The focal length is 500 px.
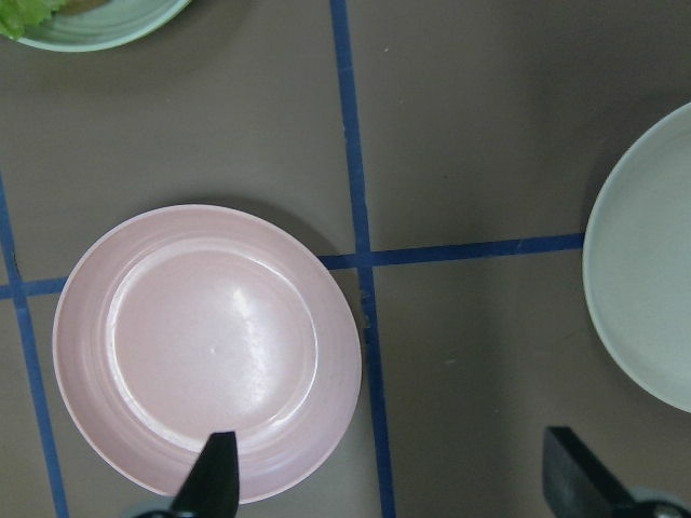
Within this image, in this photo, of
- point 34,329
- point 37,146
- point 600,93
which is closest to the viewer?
point 600,93

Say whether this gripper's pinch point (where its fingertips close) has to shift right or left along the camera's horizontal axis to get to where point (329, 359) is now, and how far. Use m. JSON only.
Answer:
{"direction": "left", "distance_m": 0.025}

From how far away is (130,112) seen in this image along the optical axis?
12.80 inches

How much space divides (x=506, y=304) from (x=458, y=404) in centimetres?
7.6

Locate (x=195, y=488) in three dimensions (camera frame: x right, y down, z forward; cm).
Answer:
(-3.5, 5.2, 11.5)

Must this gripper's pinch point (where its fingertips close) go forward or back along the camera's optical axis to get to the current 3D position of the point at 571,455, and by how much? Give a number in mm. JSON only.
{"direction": "back", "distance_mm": 32}

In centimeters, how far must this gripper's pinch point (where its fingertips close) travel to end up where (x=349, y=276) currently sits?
18.0

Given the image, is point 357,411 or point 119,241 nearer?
point 119,241

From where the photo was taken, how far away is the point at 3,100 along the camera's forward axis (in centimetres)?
32.8

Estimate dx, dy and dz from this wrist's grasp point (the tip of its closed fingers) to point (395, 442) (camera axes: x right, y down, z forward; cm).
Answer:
(2.1, 7.0, 18.9)

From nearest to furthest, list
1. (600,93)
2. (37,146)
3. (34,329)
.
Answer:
1. (600,93)
2. (37,146)
3. (34,329)

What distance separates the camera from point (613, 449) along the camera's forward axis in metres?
0.34

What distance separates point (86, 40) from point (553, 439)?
1.080 ft

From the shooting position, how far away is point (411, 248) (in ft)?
1.08

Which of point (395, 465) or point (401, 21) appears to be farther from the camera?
point (395, 465)

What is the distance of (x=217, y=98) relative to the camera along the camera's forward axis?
0.32 meters

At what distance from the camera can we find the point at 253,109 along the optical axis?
321 mm

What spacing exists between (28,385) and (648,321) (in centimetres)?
42.6

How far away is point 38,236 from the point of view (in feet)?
1.12

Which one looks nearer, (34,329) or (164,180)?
(164,180)

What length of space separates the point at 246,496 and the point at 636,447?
0.27 m

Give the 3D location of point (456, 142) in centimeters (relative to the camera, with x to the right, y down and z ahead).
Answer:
(6.8, -7.5, 31.7)

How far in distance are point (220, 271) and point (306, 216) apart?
6.8cm

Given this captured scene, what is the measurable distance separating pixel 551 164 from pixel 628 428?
186 millimetres

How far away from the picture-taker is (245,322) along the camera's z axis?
0.34 m

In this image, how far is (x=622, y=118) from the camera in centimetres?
30.9

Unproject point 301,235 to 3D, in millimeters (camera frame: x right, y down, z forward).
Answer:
(-31, -17, 332)
